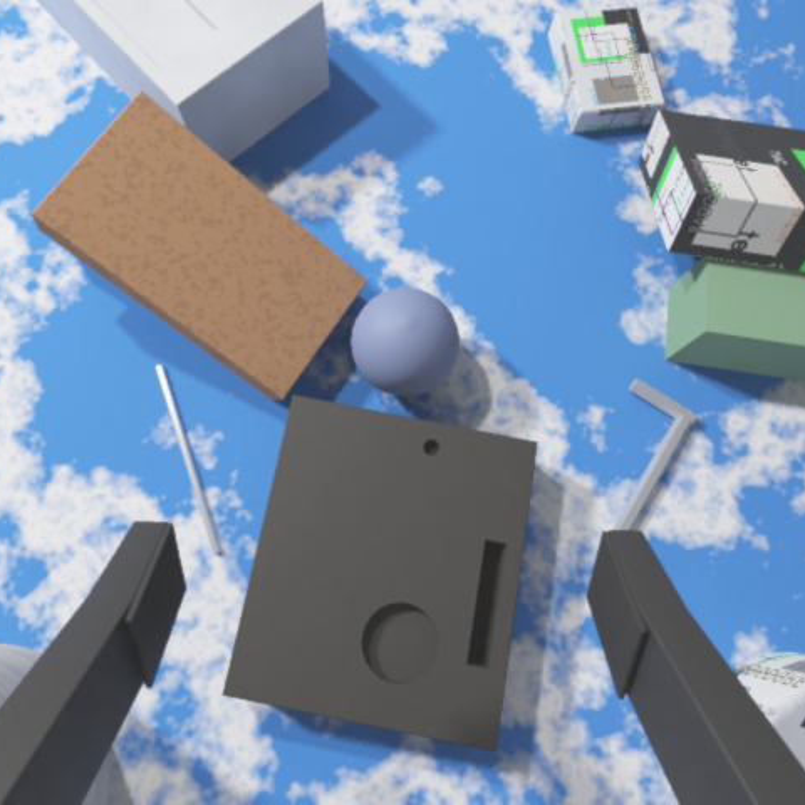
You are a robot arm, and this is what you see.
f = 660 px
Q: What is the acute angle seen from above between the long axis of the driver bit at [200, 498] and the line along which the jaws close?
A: roughly 68°
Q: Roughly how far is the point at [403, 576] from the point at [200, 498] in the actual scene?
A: roughly 8.8 centimetres
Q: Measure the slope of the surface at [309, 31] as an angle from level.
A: roughly 90°
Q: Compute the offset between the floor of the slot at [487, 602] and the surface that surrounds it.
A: roughly 1.3 centimetres
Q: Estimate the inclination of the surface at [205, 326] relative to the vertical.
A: roughly 66°
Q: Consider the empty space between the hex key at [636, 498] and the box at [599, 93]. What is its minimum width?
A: roughly 12.3 centimetres
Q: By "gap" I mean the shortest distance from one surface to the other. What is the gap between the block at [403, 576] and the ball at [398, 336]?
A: roughly 0.9 centimetres
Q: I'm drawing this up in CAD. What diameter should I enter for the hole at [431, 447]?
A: roughly 0.6 centimetres
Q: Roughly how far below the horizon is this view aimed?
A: roughly 75°
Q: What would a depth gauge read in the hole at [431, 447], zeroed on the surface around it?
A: roughly 0.5 centimetres
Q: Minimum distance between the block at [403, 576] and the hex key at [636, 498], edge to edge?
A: roughly 3.4 centimetres
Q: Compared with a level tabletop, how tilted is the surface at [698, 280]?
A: roughly 89°
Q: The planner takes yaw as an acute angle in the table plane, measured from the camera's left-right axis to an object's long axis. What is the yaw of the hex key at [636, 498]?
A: roughly 57°
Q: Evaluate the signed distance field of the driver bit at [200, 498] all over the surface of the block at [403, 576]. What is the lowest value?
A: roughly 1.8 centimetres
